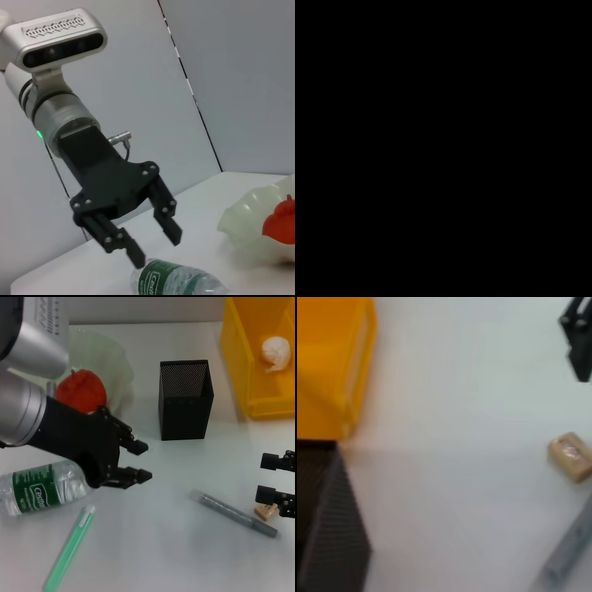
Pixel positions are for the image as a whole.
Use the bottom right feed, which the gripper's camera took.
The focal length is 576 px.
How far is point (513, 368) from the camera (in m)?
0.48
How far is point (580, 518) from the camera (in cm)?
36.8
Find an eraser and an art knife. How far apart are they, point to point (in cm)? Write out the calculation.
Eraser: at (574, 458), depth ≈ 40.1 cm
Art knife: at (585, 523), depth ≈ 36.5 cm
Difference in the image plane ≈ 3.5 cm
Depth difference = 40.1 − 36.5 = 3.6 cm
Straight-line distance = √(difference in the image plane² + depth difference²) = √(3.5² + 3.6²) = 5.0 cm
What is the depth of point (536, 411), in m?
0.45
